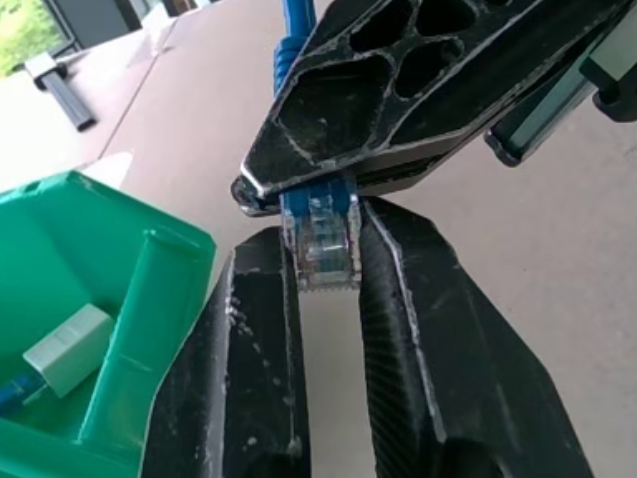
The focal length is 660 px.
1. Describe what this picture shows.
Black gripper fingers hold a clear plug on a cable above a pale surface, with an open bin holding a white block to the left and another black gripper above.
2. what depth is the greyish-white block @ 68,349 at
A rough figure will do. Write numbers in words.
Two hundred sixty-seven millimetres
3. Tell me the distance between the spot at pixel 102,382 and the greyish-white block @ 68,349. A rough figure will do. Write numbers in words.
Seventy-two millimetres
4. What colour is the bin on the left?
The bin is green.
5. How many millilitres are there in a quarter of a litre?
There are 250 millilitres in a quarter of a litre.
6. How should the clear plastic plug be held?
Gently by its sides, without crushing it.
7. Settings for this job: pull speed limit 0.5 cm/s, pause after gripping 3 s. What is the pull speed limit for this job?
0.5 cm/s
